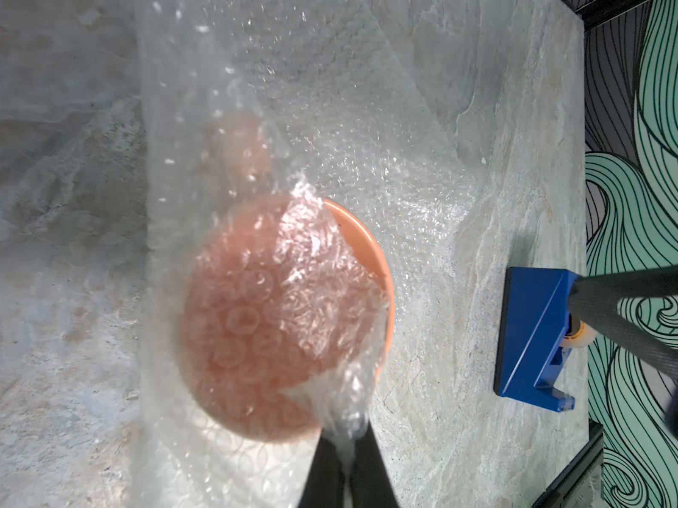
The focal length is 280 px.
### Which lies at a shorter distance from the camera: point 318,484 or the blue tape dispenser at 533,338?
In the depth comparison of point 318,484 and the blue tape dispenser at 533,338, the closer one is point 318,484.

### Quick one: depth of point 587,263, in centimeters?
The estimated depth of point 587,263 from the camera is 55.6 cm.

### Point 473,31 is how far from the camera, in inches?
Seen from the camera, point 473,31 lies at a depth of 12.8 in.

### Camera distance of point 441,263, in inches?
From where the picture was taken, point 441,263 is about 11.7 in away.

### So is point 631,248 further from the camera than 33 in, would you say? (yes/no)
No.

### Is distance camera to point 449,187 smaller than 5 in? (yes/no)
No.

